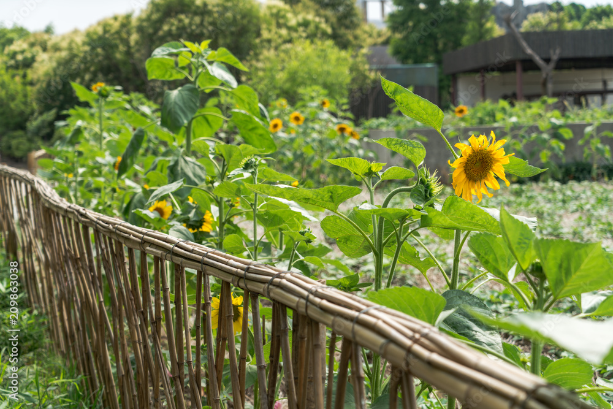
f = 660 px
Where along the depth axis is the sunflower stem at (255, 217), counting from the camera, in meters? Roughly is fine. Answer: 2.9
